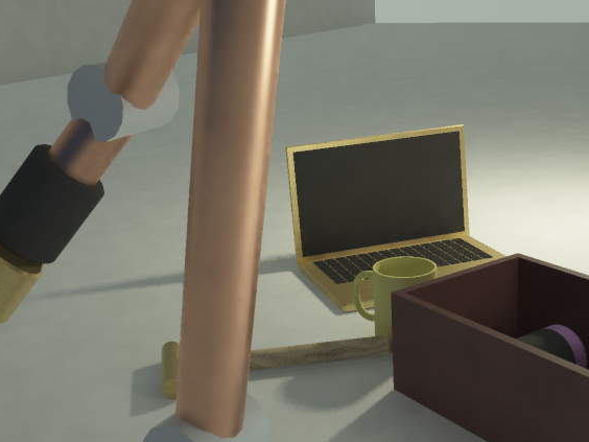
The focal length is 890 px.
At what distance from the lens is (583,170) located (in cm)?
195.1

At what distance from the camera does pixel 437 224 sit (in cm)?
150.6

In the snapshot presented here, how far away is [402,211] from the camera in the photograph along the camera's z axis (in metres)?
1.483

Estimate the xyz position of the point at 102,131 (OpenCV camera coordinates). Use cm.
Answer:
(-14.2, -6.7, 66.2)

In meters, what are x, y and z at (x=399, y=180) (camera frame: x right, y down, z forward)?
(0.173, -0.067, 1.473)

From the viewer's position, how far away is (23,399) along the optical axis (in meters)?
1.060

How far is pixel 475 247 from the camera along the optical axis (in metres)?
1.466

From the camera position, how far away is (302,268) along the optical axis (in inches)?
56.01

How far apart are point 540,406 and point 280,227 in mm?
897

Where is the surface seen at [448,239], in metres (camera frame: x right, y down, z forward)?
(0.260, 0.032, 1.508)

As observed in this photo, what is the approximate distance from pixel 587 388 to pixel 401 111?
2.078 metres

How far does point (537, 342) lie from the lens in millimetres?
975

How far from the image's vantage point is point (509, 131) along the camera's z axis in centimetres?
240.8

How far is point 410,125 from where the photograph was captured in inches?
100.88
